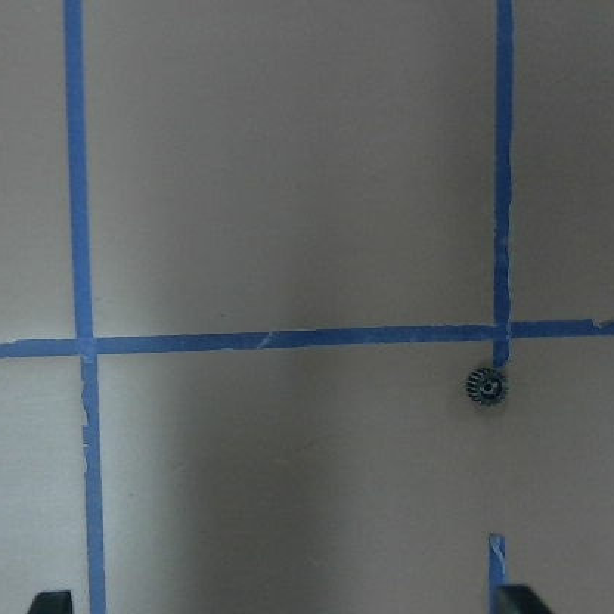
Prompt: is the small black toothed bearing gear thinner than 0.5 inches across
(Y/N)
Response: N

Prompt: what is distance of the small black toothed bearing gear to the camera
(Unit: inches) Tell me briefly.
Response: 15.9 inches or so.

